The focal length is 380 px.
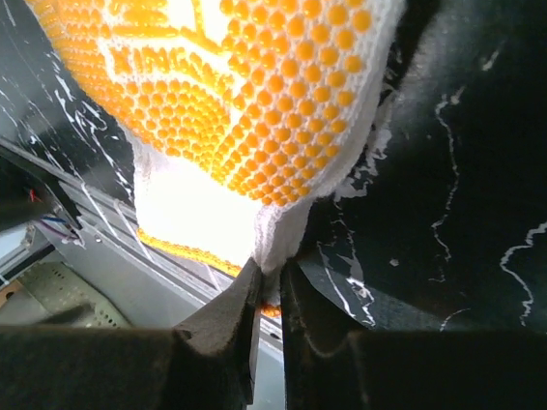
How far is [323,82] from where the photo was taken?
0.233 feet

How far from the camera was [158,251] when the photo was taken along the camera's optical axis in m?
0.284

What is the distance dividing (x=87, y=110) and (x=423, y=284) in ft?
0.588

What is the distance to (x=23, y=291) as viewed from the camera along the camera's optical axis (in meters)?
0.758

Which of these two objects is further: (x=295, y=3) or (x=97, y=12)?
(x=97, y=12)

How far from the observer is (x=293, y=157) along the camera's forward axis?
8.6cm

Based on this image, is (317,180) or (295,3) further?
(317,180)

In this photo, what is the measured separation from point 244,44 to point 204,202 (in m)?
0.071

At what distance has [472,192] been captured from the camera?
0.084 m

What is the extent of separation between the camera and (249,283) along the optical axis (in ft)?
0.354

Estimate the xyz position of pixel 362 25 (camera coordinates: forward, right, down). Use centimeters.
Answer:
(6.4, 1.5, -3.0)

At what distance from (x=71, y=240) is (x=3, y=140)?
0.500 feet

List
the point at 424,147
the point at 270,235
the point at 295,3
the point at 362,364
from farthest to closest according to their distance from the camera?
the point at 270,235, the point at 424,147, the point at 295,3, the point at 362,364

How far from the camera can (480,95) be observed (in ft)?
0.229

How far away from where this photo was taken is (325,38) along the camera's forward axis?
0.066 metres

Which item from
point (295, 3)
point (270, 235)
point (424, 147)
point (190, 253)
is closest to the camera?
point (295, 3)

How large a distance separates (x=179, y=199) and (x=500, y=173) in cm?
10.5

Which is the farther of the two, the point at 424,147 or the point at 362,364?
the point at 424,147

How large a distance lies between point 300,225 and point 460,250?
4.8 centimetres

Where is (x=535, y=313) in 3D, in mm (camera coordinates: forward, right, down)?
(94, 67, 28)

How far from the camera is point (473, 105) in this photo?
7.2cm

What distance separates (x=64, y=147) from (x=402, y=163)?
0.253 meters

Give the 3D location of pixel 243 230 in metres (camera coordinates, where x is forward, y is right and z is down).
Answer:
(0.131, -0.010, 0.009)
